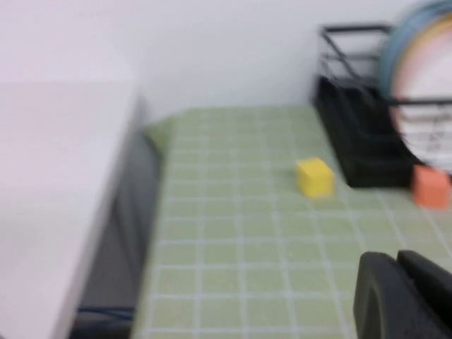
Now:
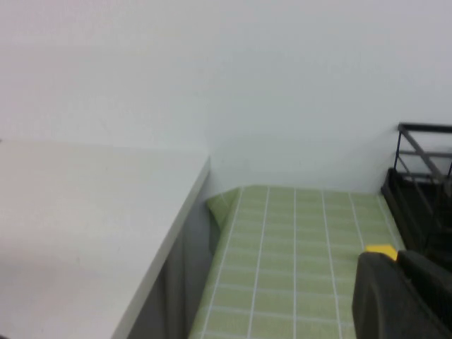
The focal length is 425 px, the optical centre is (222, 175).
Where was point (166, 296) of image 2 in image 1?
[118, 227]
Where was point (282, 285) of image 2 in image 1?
[226, 211]
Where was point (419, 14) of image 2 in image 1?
out of view
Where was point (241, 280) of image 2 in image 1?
[187, 212]
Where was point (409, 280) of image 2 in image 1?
on the gripper
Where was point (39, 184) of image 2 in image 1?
out of view
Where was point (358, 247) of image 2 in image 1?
[293, 162]
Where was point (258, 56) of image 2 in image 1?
out of view
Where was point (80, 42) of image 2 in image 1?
out of view
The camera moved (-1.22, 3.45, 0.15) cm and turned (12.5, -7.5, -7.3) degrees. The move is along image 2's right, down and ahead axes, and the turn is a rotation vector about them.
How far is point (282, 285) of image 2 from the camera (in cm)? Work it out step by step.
Match in image 1: (226, 211)
Lens distortion: small
With the camera's turn undone = (226, 211) rotated by (-12.5, 7.5, 7.3) degrees = (272, 312)
Disparity in y = 312 - 285 = 27 px
Pixels from centre = 312 - 175 = 137 px
Depth = (focal length * move down - pixels from centre * move ahead) / disparity = (425 * 3.45 - 137 * 0.15) / 27 = (1466.25 - 20.55) / 27 = 1445.7 / 27 = 53.5 cm
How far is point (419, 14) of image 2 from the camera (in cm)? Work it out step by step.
Match in image 1: out of view, so can't triangulate
Depth ≈ 66.5 cm
